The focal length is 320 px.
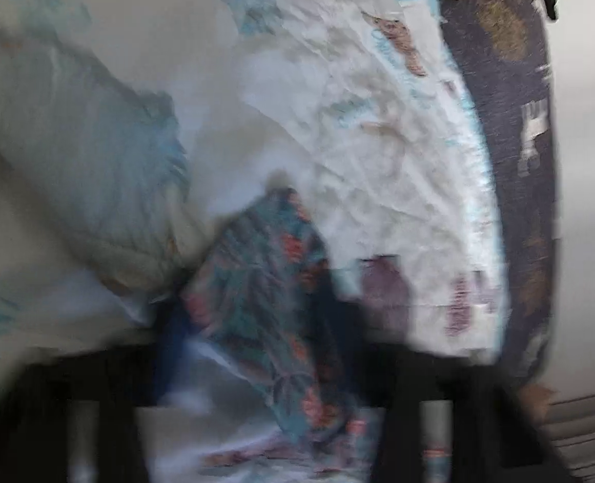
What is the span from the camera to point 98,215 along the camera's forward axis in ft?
0.254

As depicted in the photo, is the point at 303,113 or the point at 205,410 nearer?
the point at 205,410

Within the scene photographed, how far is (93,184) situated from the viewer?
7.5cm

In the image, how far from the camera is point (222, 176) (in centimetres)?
12.4

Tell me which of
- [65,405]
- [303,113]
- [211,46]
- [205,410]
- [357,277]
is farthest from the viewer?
[357,277]

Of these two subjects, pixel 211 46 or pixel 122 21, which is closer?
pixel 122 21

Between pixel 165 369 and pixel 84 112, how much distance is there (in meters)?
0.083

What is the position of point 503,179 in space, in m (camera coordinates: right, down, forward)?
(0.593, -0.151, 0.744)

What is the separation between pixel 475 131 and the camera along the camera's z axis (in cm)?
63.2

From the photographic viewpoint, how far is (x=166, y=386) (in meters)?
0.087

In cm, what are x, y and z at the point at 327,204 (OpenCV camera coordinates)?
(2.0, -2.4, 20.5)

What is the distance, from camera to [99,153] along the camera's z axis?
0.076m

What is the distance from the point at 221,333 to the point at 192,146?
71 millimetres

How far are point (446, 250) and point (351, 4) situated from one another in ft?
1.031

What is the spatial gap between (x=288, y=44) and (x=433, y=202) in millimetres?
251

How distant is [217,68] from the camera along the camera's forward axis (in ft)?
0.405

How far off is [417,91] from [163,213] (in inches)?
15.58

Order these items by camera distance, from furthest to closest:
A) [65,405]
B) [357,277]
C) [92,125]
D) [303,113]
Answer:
[357,277] > [303,113] > [92,125] > [65,405]

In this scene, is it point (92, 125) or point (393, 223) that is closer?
point (92, 125)

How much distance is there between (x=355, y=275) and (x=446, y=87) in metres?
0.512

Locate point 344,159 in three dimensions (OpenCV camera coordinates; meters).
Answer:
(0.036, -0.062, 0.233)

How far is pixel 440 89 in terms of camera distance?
1.634 feet

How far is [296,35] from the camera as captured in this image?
0.665 feet
